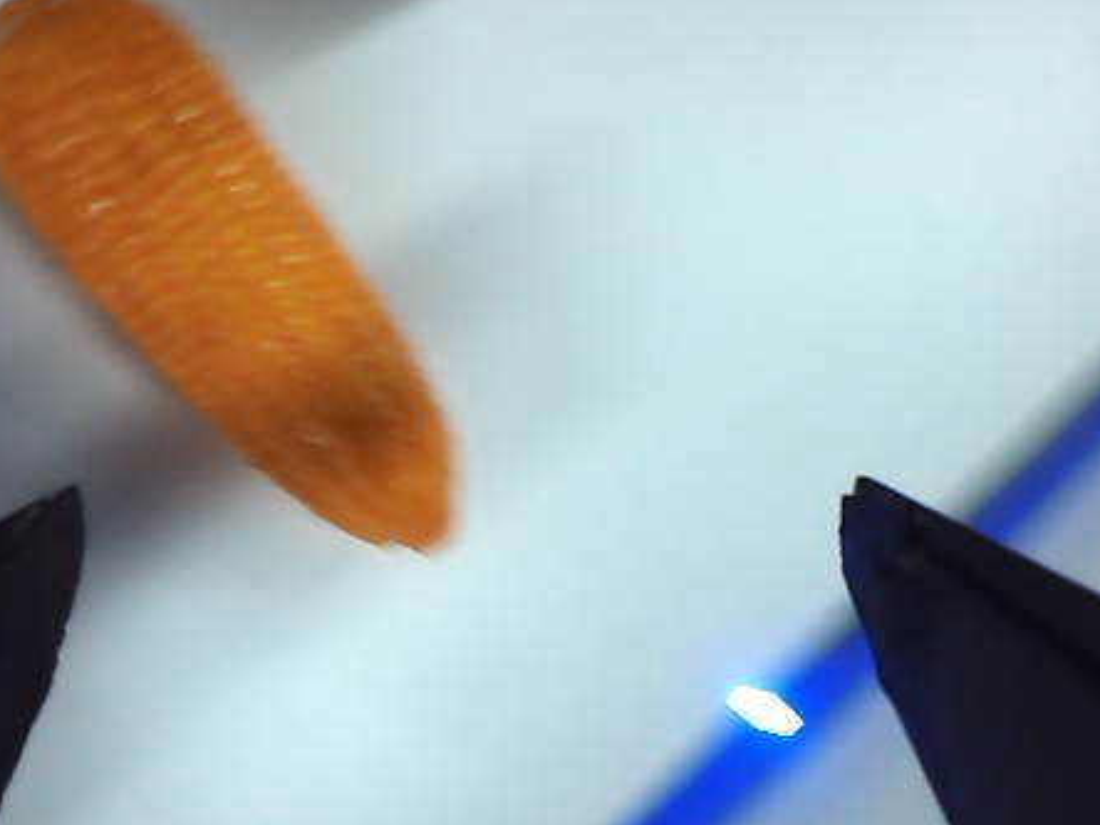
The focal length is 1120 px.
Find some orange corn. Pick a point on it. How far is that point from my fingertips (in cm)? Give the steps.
Where the fingertips would meet: pixel (466, 521), depth ≈ 13.3 cm
Orange corn: pixel (110, 130), depth ≈ 20.1 cm
Ahead = object depth - fingertip depth = 20.1 - 13.3 = 6.8 cm
Right of the fingertips ≈ -6.4 cm
Down from the fingertips ≈ -5.6 cm
Distance = sqrt(ahead^2 + right^2 + down^2) = sqrt(6.8^2 + (-6.4)^2 + (-5.6)^2) = 10.9 cm
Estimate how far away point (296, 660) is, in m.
0.250
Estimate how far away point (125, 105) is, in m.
0.203
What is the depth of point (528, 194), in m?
0.276
